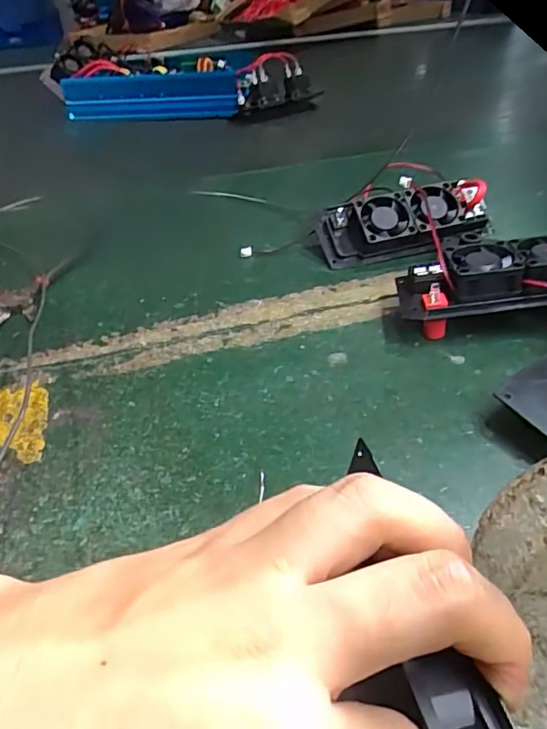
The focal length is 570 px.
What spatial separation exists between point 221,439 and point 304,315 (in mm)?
126

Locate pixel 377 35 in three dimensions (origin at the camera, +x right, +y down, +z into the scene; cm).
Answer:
(25.0, -79.1, 136.4)

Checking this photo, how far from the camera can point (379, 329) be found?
0.378 metres

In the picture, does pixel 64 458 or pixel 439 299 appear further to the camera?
pixel 439 299

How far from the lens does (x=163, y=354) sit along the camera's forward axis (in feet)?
1.210

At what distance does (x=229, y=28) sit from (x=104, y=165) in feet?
1.782

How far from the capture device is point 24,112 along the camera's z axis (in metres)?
1.087

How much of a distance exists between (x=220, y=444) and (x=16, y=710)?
0.190 metres

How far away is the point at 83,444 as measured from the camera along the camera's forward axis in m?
0.310

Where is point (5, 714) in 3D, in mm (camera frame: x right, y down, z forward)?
(-57, 75, 121)

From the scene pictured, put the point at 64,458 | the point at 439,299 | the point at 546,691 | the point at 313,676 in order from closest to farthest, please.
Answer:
the point at 313,676, the point at 546,691, the point at 64,458, the point at 439,299

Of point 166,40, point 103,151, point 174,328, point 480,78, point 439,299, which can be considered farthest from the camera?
point 166,40

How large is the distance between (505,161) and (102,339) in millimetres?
561

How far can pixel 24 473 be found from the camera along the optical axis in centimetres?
29.7

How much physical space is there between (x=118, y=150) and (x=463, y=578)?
3.382 ft

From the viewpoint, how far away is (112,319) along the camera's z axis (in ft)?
1.322

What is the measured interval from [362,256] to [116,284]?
19.4cm

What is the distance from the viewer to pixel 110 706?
122 millimetres

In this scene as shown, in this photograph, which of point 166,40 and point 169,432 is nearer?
point 169,432

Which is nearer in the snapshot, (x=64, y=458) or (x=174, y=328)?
(x=64, y=458)

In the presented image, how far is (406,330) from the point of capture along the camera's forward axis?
14.62 inches

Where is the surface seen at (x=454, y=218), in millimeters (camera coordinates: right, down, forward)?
(142, -115, 447)

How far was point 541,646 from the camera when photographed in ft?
0.594
